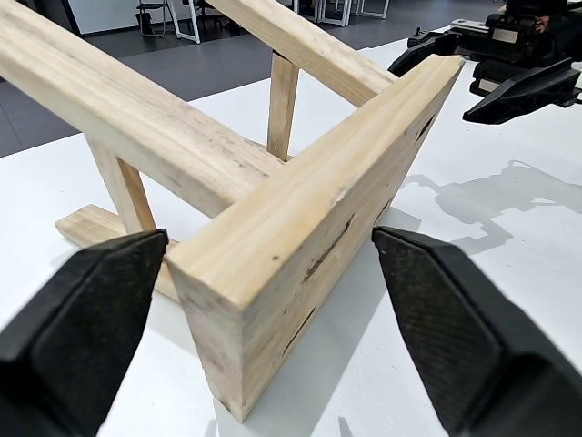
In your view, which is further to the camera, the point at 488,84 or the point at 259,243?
the point at 488,84

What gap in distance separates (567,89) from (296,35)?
0.204 metres

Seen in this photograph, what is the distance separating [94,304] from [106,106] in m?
0.083

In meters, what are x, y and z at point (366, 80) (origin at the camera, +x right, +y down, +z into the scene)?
(0.051, -0.097, 0.181)

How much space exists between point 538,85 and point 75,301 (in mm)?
291

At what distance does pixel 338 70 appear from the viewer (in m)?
0.184

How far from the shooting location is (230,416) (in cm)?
15.5

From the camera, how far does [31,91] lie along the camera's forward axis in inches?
4.68

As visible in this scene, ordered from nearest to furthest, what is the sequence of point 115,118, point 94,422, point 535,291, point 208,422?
point 94,422 < point 115,118 < point 208,422 < point 535,291

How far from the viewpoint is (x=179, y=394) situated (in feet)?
0.526

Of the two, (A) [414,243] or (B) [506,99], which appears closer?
(A) [414,243]

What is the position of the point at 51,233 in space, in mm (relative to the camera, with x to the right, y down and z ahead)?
(-211, 4, 246)

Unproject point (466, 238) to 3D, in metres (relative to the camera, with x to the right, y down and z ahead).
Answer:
(0.170, 0.009, 0.263)

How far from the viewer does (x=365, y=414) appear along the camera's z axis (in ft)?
0.523

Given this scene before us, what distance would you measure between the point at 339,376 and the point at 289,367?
0.105ft

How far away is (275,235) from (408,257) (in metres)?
0.041

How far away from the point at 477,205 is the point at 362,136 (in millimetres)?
251

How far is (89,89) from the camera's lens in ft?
0.368

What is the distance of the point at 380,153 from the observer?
0.112 meters

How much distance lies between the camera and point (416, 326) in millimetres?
76

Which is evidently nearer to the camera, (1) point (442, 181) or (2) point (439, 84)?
(2) point (439, 84)

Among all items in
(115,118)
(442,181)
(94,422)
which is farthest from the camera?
(442,181)

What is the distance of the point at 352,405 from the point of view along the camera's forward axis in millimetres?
162
